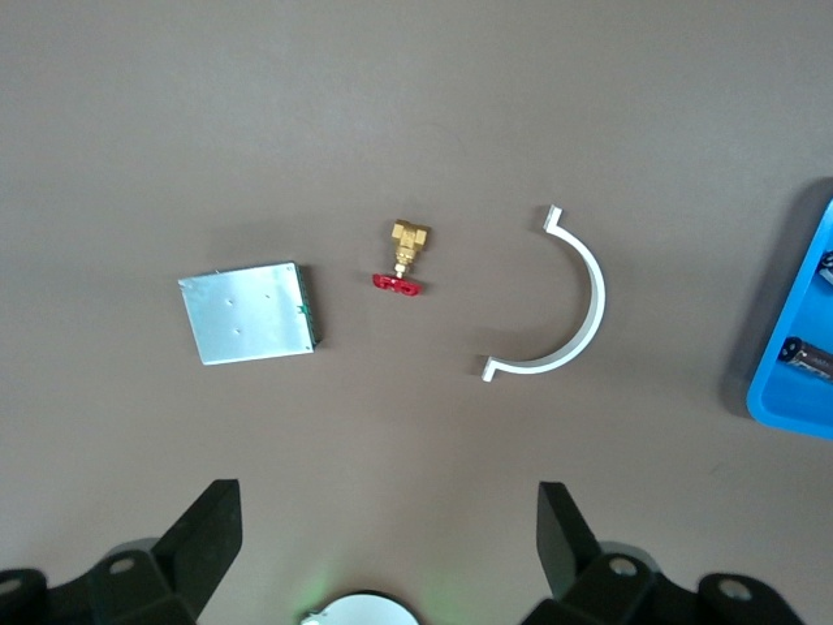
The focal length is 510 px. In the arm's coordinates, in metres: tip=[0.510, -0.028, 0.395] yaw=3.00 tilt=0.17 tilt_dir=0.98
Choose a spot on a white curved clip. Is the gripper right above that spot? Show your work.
White curved clip: at (579, 341)
Going straight down, the gripper lands at: (438, 287)
Offset right in the image ≈ 0.153 m
Offset up in the image ≈ -0.057 m
Image right, in the arm's axes = (cos(yaw), sin(yaw)) = (cos(3.00), sin(3.00)) = (-0.990, 0.141)
Image up, in the arm's axes = (-sin(yaw), cos(yaw)) = (-0.141, -0.990)
Move = offset right × image right + offset up × image up = 0.153 × (-0.990, 0.141) + (-0.057) × (-0.141, -0.990) = (-0.143, 0.078) m
New position = tip + move = (0.510, -0.028) + (-0.143, 0.078) = (0.367, 0.050) m
Length of the move = √((-0.143)² + 0.078²) = 0.163 m
Lined up (within 0.02 m)? 0.163 ≥ 0.02, so no
